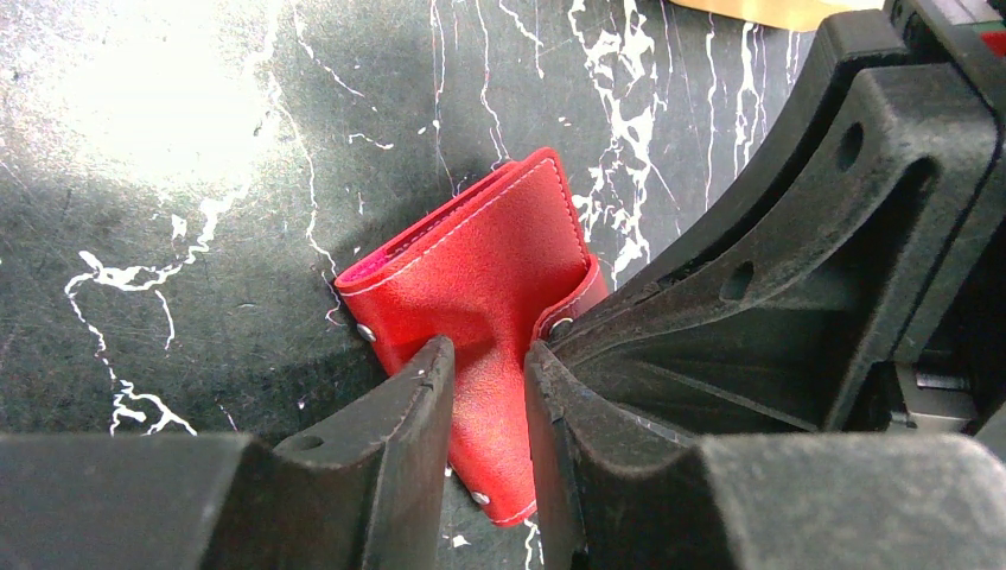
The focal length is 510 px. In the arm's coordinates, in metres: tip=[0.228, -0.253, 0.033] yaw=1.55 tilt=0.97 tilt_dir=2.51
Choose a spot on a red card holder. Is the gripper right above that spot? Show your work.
Red card holder: pixel (486, 272)
Going straight down, the gripper lands at: (470, 346)
Offset right in the image: about 0.004 m
Offset up in the image: about 0.022 m
Image right, in the arm's axes = (cos(yaw), sin(yaw)) = (cos(1.55), sin(1.55)) = (0.021, 1.000)
Image up, in the arm's axes = (-sin(yaw), cos(yaw)) = (-1.000, 0.021)
Move = offset right * image right + offset up * image up = 0.004 * (0.021, 1.000) + 0.022 * (-1.000, 0.021) = (-0.022, 0.004) m
Goal = tip + move = (0.228, -0.253) + (-0.022, 0.004) = (0.206, -0.249) m
Distance to move = sqrt((-0.022)^2 + 0.004^2) = 0.022 m
Lined up (within 0.02 m)? 0.022 >= 0.02, so no
